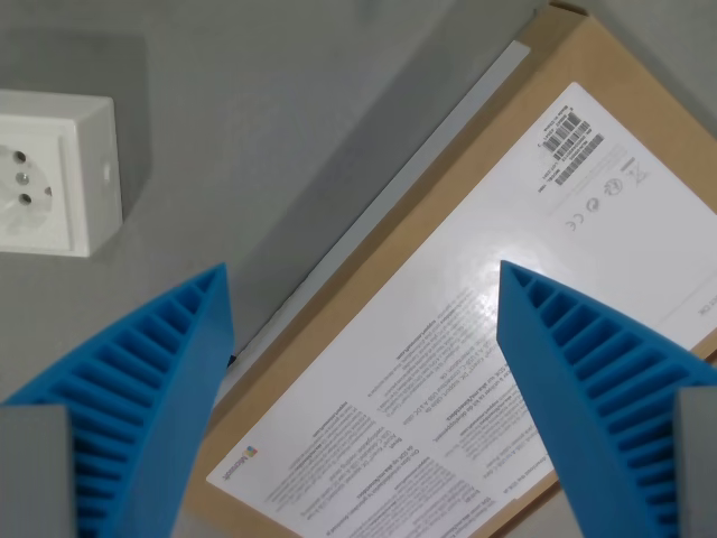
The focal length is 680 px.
Is the gap between the camera and the surface at (429, 444) smaller than 17 centimetres?

No.

How far away does the cardboard box at (471, 337) sit from the point where this was shot? Answer in cm.

29.9 centimetres.

What depth does the camera see the white socket at (50, 174) at? Answer in cm.

27.6 centimetres.

Estimate the distance between the camera and the grey tabletop at (280, 100). Answer in cm.

31.4 centimetres.

Is the surface at (34, 135) more remote from the camera than the surface at (351, 114)?

No.

